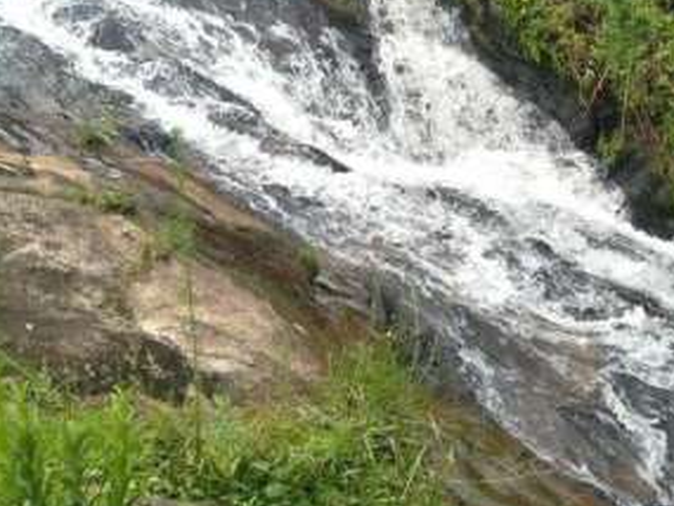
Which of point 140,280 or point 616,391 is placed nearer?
point 140,280

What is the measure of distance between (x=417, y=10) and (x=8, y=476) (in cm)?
1091

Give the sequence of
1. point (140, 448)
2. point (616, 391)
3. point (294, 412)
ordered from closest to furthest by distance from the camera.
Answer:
point (140, 448)
point (294, 412)
point (616, 391)

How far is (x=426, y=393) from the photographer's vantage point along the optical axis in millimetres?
5343

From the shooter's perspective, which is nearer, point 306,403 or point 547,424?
point 306,403

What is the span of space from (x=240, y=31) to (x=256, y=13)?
2.01ft

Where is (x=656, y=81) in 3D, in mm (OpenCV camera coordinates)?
(3478, -1860, 9600)

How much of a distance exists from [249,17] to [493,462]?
8323mm

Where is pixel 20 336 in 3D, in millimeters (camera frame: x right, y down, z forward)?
(-1559, 399, 4870)

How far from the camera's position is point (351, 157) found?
10516mm

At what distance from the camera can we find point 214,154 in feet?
31.9

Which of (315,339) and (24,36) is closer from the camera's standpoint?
(315,339)

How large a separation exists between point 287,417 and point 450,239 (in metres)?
4.76

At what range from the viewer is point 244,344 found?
17.5ft

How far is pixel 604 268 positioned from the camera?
8863mm

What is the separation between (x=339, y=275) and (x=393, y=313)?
0.54m

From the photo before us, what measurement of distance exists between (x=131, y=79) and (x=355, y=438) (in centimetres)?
722

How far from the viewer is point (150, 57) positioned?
10833 millimetres

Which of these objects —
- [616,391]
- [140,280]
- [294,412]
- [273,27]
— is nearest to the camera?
[294,412]

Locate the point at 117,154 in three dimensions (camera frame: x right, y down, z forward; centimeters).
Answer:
(-188, -87, 819)

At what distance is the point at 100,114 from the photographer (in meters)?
9.47

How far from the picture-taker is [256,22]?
12.1 metres

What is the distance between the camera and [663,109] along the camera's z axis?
9.66 metres
